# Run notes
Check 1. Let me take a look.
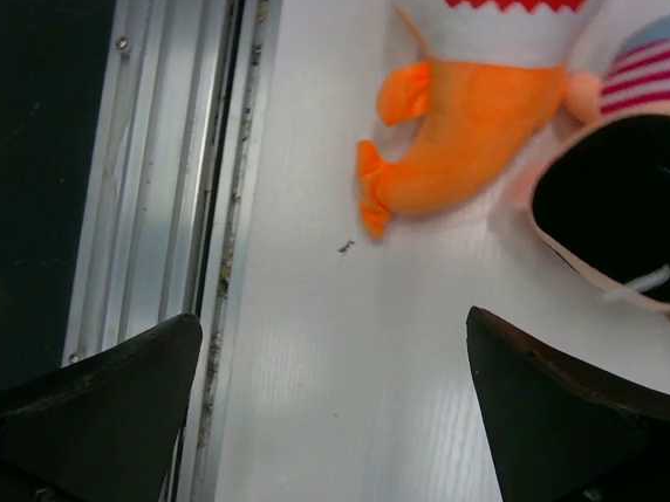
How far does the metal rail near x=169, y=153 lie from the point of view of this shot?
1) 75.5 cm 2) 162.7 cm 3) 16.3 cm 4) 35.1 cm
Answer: 4
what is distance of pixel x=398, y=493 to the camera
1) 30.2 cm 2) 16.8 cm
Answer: 1
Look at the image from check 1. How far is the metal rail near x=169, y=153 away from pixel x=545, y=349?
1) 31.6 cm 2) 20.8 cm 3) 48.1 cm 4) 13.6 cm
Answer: 1
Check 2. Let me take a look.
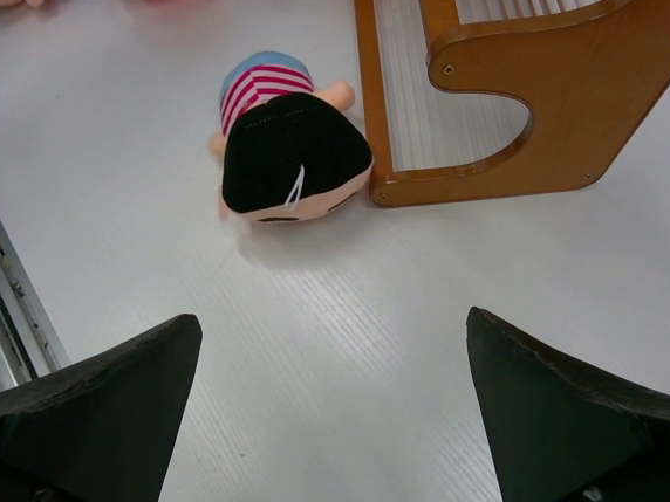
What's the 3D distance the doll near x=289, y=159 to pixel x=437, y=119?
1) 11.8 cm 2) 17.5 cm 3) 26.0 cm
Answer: 2
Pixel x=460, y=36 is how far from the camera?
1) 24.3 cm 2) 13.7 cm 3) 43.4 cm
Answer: 1
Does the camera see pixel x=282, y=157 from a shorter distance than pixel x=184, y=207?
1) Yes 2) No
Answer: 1
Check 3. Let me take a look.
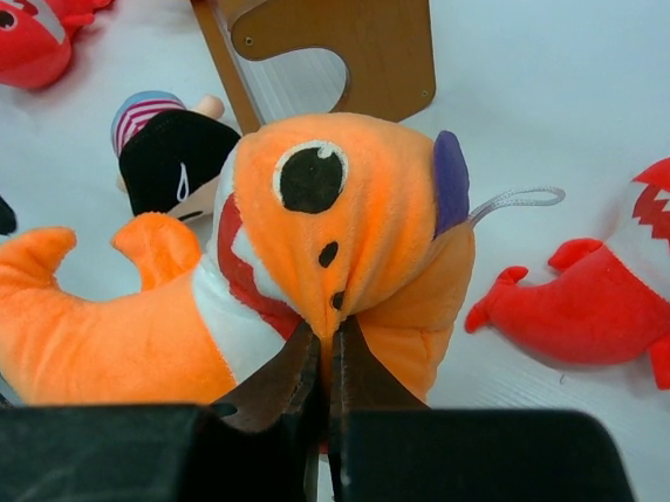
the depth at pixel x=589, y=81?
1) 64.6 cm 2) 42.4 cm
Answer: 2
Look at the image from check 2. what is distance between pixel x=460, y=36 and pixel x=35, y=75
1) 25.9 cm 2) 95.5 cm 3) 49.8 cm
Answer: 3
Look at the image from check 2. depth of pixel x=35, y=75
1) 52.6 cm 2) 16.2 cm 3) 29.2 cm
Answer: 1
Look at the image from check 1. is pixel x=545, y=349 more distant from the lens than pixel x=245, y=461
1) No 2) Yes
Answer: 1
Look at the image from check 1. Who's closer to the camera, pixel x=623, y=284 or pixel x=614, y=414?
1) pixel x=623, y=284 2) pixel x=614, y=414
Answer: 2
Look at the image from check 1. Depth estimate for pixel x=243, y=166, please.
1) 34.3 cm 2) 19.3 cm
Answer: 1
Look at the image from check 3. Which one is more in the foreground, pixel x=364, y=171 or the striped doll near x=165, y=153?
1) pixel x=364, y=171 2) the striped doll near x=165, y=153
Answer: 1
